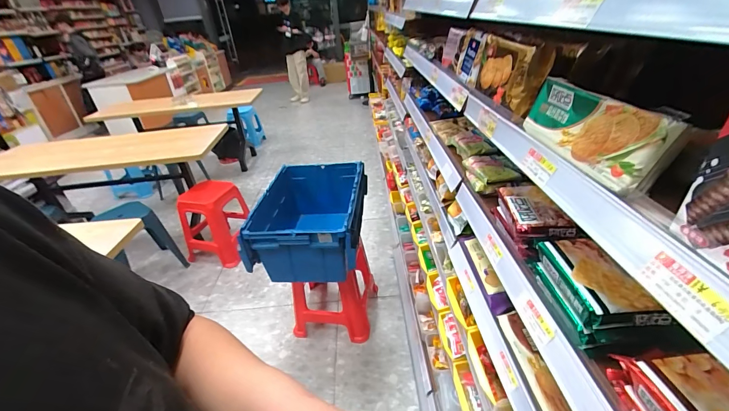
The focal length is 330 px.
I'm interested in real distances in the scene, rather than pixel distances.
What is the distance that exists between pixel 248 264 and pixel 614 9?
51.61 inches

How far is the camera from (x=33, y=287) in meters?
0.19

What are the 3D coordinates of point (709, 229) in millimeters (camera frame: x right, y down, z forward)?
(248, 17, 235)

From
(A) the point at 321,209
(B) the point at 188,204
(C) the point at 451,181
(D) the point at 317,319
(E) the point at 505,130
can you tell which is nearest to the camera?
(E) the point at 505,130

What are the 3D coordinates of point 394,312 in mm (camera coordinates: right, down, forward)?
(170, 597, 1826)

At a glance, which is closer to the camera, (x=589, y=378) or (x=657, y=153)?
(x=657, y=153)

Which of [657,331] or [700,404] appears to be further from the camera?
[657,331]

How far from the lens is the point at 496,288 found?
2.175 ft

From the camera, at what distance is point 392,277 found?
2062mm

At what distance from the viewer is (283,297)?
1.99 metres

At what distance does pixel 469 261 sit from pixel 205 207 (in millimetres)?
1936

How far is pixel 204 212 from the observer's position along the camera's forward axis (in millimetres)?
2145

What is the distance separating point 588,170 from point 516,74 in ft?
0.74

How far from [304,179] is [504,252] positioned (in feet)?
4.43

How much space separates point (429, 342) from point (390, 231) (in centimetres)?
113.1

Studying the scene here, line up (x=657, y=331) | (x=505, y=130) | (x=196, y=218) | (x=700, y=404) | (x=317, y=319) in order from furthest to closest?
1. (x=196, y=218)
2. (x=317, y=319)
3. (x=505, y=130)
4. (x=657, y=331)
5. (x=700, y=404)

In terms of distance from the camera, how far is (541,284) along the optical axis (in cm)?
46.7

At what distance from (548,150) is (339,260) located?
3.216ft

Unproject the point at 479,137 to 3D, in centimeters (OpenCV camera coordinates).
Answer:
(31.5, -18.4, 89.3)

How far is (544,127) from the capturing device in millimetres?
436

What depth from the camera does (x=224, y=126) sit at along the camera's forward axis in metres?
2.69

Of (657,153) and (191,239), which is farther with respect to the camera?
(191,239)

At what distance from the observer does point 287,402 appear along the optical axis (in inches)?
9.77
